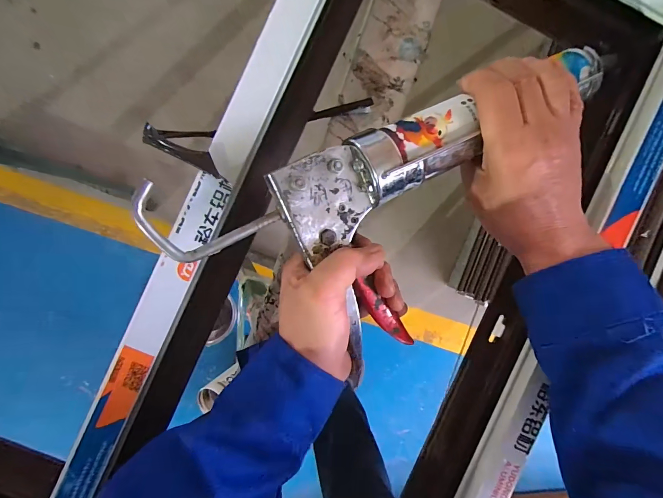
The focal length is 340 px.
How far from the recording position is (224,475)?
0.217 meters

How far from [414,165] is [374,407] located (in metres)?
1.042

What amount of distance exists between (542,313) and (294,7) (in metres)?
0.298

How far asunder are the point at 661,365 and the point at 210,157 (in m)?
0.331

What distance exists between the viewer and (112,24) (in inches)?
50.72

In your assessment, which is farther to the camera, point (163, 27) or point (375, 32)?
point (163, 27)

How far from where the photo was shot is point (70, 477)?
0.851 ft

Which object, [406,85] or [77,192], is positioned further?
[77,192]

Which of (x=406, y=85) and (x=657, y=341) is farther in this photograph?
(x=406, y=85)

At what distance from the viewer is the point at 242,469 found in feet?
0.713

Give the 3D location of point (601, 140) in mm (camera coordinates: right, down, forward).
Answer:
(259, -103, 328)

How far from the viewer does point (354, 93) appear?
32.9cm

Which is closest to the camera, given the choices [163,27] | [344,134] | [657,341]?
[657,341]

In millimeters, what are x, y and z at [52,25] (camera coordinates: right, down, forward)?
(-938, -751, 1158)

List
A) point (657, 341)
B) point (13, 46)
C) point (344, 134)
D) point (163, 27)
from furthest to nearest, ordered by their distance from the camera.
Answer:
point (163, 27) → point (13, 46) → point (344, 134) → point (657, 341)

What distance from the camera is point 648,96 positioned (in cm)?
29.4

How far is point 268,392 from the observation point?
23.5 cm

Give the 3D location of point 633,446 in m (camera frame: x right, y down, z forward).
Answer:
(0.190, 0.124, 0.216)

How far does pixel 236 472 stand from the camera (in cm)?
21.7

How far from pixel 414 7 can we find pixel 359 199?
21.9 cm

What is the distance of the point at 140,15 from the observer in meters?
1.350

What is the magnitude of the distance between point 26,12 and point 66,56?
146 mm

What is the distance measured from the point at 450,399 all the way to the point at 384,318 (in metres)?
0.138
